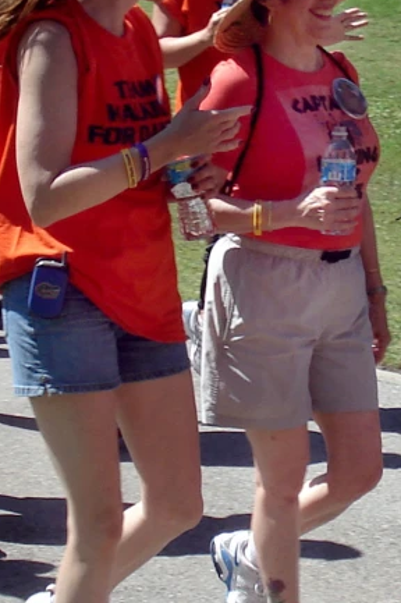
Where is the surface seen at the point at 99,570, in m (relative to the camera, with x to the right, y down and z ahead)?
(-0.21, 0.57, 3.24)

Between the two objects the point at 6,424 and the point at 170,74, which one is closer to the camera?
the point at 6,424

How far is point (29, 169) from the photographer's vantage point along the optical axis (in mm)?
3038

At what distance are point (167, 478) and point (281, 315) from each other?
1.70ft

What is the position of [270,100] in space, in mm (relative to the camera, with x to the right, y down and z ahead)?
(163, -464, 3548)

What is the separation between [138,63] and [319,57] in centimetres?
60

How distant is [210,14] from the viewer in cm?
594

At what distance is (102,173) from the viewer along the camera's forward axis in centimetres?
304

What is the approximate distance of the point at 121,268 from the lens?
3.21 meters

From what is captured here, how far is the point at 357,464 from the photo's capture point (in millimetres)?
3729

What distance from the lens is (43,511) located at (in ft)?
16.8

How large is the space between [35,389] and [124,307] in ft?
0.84

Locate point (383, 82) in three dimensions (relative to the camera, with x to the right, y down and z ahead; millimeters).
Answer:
(1632, -1950, 13700)

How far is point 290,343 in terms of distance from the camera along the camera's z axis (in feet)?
12.0

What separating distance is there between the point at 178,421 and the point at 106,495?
25 cm

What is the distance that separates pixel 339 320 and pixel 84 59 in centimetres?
99

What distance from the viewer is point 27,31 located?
10.2ft

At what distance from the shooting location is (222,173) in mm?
3340

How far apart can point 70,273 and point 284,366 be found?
71 cm

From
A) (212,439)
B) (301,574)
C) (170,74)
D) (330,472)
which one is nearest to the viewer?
(330,472)

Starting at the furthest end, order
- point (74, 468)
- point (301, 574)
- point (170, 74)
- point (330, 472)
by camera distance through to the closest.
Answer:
point (170, 74)
point (301, 574)
point (330, 472)
point (74, 468)

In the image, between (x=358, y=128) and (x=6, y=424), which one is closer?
(x=358, y=128)

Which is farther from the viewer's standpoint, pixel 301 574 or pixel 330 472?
pixel 301 574
